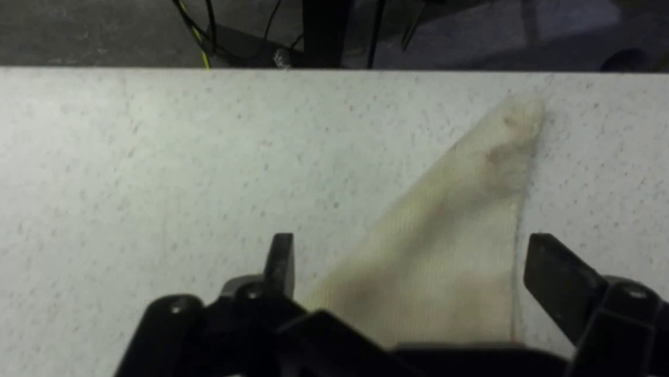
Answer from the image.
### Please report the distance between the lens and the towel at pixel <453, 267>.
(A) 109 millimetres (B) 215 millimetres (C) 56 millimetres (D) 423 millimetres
(B)

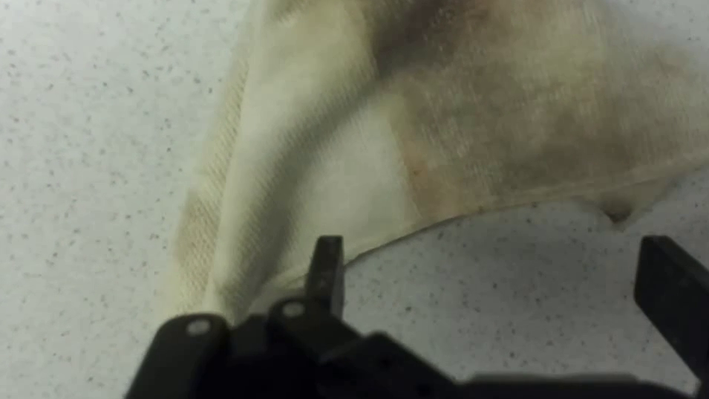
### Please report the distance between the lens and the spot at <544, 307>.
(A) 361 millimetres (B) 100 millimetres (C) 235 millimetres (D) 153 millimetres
(C)

